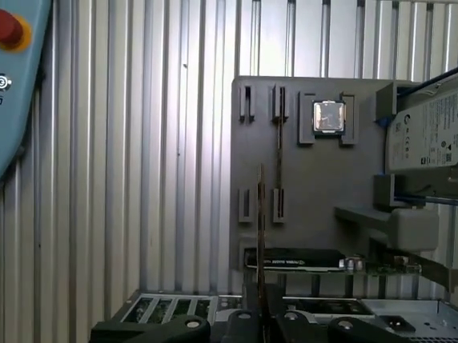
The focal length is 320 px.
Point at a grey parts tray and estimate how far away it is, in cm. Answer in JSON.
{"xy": [302, 184], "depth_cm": 35.0}
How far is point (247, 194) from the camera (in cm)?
34.4
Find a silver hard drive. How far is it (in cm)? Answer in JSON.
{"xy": [434, 132], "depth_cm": 26.8}
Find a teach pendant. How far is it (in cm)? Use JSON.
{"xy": [2, 96], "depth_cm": 31.0}
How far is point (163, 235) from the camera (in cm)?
35.5
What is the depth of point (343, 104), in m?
0.34
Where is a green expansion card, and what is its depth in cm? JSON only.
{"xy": [302, 259], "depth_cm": 28.2}
